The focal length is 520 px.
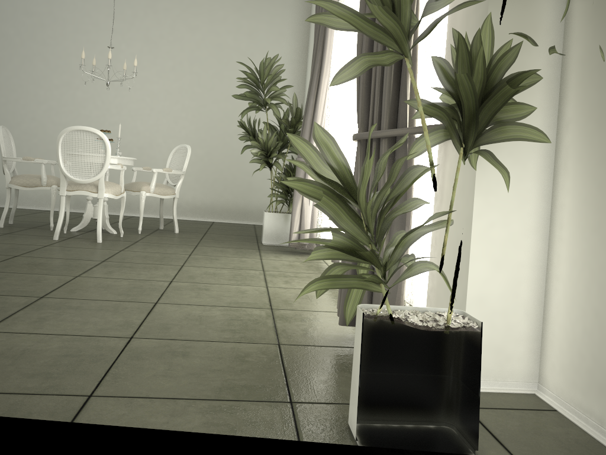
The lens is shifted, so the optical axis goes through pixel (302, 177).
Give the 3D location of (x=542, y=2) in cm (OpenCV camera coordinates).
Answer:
(89, -65, 194)

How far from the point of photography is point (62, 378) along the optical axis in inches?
67.2

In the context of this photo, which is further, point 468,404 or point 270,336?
point 270,336

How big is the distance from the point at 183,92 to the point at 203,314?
19.6 feet

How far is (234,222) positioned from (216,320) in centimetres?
564

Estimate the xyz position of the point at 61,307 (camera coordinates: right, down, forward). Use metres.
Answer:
(-1.18, 0.63, 2.56)

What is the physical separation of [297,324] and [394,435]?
1.12m

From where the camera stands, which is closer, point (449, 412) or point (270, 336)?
point (449, 412)

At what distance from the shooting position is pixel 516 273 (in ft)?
6.32

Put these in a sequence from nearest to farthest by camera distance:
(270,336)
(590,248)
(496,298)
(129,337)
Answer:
(590,248)
(496,298)
(129,337)
(270,336)

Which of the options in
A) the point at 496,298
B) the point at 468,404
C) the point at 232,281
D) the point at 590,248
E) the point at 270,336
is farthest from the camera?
the point at 232,281

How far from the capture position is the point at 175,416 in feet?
4.94

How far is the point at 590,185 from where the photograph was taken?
5.68 feet

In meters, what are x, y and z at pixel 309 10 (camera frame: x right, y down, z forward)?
(0.10, -2.65, 8.30)

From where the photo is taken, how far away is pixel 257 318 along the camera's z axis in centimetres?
264

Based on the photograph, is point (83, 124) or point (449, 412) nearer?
point (449, 412)

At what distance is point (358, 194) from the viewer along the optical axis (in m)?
1.52

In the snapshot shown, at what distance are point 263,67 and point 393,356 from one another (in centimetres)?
437

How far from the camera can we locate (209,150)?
8.12 meters

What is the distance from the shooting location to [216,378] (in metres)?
1.81

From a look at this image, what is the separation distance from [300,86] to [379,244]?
6.95 metres

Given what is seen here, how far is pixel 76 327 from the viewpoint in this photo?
88.7 inches

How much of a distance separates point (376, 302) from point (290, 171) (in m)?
3.42
